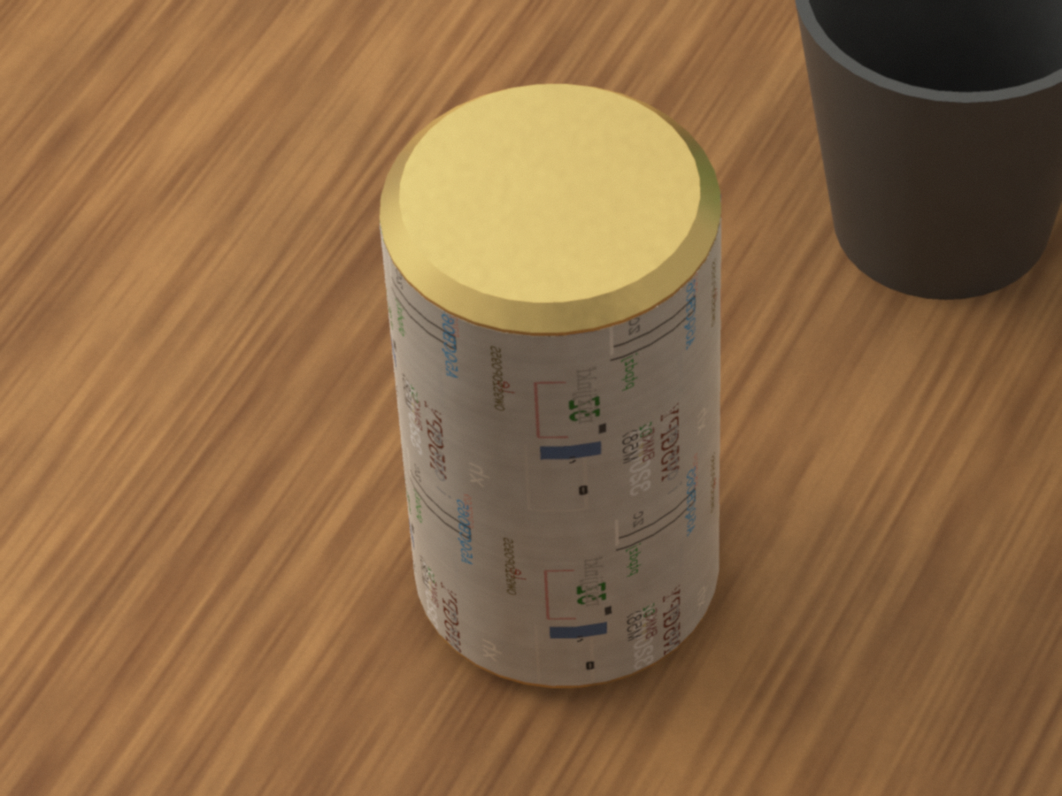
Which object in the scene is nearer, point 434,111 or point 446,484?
point 446,484

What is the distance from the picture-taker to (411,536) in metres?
0.769

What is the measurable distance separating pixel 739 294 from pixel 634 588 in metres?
0.119

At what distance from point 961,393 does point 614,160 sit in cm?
15.0

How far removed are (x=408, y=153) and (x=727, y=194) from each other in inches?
6.75

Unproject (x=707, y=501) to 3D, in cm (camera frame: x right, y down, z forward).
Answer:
(3.6, 2.1, 74.3)

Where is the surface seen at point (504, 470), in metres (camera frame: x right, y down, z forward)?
(-0.005, 0.014, 0.708)

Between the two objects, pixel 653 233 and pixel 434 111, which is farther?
pixel 434 111

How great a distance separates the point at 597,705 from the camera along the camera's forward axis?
76.3cm

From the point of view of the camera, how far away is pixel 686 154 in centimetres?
69.7

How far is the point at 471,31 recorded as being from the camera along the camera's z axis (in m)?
0.896

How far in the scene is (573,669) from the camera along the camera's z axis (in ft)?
2.479

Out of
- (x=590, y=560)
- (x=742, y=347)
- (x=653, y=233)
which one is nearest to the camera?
(x=653, y=233)

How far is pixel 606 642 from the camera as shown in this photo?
750 mm

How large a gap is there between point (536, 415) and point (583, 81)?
0.208 metres

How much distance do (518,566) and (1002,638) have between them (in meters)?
0.112

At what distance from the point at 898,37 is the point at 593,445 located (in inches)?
7.21

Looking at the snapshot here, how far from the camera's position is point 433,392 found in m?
0.702

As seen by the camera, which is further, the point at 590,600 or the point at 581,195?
the point at 590,600

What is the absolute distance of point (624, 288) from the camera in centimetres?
67.5

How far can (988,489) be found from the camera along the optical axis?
0.797 meters

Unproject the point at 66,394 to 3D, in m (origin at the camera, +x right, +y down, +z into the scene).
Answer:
(-0.106, -0.001, 0.824)

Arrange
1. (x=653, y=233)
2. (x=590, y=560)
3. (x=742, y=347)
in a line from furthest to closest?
1. (x=742, y=347)
2. (x=590, y=560)
3. (x=653, y=233)
